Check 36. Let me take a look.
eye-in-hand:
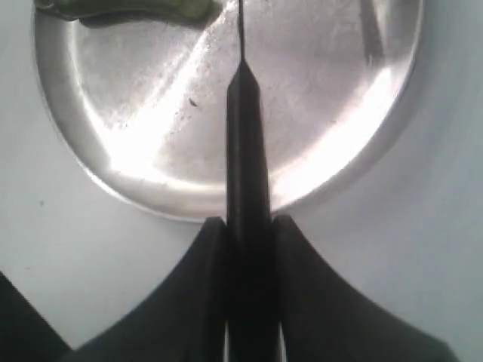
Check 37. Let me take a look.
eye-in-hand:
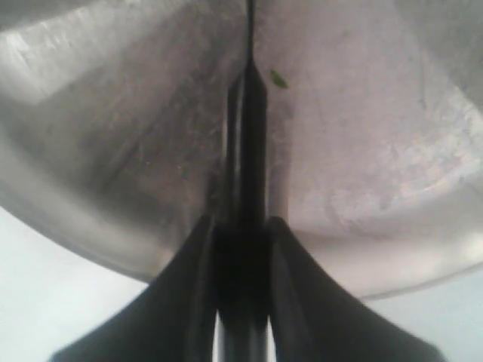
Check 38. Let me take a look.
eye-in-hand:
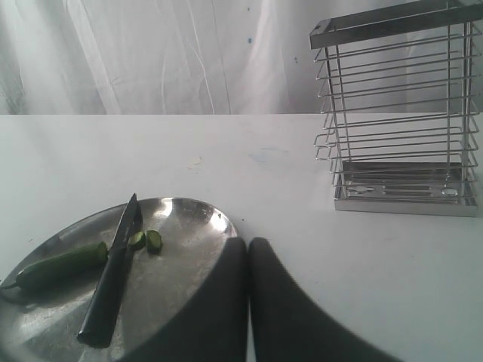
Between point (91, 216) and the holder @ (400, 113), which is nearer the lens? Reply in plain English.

The holder @ (400, 113) and point (91, 216) differ in depth, and the closer of them is point (91, 216).

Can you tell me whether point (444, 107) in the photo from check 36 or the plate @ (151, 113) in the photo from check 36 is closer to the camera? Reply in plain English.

Of point (444, 107) in the photo from check 36 and the plate @ (151, 113) in the photo from check 36, the camera is closer to point (444, 107) in the photo from check 36.

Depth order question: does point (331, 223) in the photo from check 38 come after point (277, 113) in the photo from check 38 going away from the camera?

No

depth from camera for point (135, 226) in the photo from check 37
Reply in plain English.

The picture puts point (135, 226) in the photo from check 37 at a depth of 12.8 cm.

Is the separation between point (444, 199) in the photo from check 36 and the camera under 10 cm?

No

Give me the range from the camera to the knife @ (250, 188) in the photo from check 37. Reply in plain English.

The range from the camera to the knife @ (250, 188) in the photo from check 37 is 11.5 cm.

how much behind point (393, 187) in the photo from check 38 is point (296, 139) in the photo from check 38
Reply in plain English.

The depth of point (296, 139) in the photo from check 38 exceeds that of point (393, 187) in the photo from check 38 by 19.4 cm.

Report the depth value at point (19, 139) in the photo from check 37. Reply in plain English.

Point (19, 139) in the photo from check 37 is at a depth of 11.7 cm.

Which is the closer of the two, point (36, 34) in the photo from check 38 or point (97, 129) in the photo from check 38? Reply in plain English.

Comparing point (36, 34) in the photo from check 38 with point (97, 129) in the photo from check 38, the nearer to the camera is point (97, 129) in the photo from check 38.

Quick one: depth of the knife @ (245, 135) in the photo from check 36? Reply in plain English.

The picture puts the knife @ (245, 135) in the photo from check 36 at a depth of 12.4 cm.

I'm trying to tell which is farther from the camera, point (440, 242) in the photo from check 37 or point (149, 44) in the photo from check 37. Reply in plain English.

Of point (440, 242) in the photo from check 37 and point (149, 44) in the photo from check 37, the one farther from the camera is point (440, 242) in the photo from check 37.

